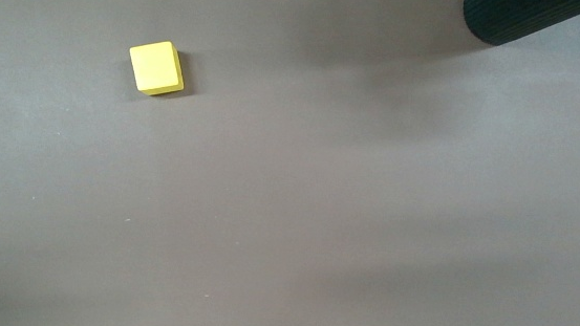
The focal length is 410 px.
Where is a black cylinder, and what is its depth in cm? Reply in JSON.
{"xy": [528, 1], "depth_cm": 37.7}
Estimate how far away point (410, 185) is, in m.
0.54
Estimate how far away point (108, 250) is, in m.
0.56
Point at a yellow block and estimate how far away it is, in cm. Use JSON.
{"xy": [154, 67], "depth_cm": 46.3}
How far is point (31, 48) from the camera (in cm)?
51.0
